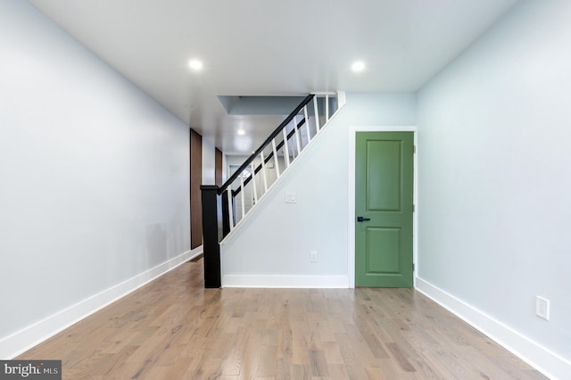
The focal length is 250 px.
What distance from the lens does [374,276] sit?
3180mm

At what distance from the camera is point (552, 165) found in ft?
5.13

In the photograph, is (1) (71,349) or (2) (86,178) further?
(2) (86,178)

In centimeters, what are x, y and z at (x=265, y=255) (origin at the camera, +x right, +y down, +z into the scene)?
(-26, 83, 321)

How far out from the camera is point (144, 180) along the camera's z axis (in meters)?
3.25

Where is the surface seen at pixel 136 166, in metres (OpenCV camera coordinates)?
(-1.82, -0.29, 3.08)

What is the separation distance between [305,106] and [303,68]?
0.67 m

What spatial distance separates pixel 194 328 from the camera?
2139mm

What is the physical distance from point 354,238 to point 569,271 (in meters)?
1.88

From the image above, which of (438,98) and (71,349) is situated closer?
(71,349)

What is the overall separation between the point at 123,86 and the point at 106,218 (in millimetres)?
1480

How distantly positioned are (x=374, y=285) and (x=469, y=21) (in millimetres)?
2786

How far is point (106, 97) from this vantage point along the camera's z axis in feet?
8.48

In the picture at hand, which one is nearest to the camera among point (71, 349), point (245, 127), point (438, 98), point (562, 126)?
point (562, 126)

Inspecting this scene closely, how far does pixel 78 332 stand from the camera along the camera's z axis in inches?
80.9

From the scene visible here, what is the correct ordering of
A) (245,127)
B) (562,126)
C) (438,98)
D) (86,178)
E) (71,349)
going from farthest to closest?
(245,127)
(438,98)
(86,178)
(71,349)
(562,126)

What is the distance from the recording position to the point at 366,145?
3180 millimetres

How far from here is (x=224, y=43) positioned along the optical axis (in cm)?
220

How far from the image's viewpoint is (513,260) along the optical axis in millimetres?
1835

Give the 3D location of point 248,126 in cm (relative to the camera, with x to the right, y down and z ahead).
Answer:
(-68, -117, 465)

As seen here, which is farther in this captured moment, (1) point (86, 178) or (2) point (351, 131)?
(2) point (351, 131)

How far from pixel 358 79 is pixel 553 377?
285 centimetres

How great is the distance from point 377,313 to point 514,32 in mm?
2527
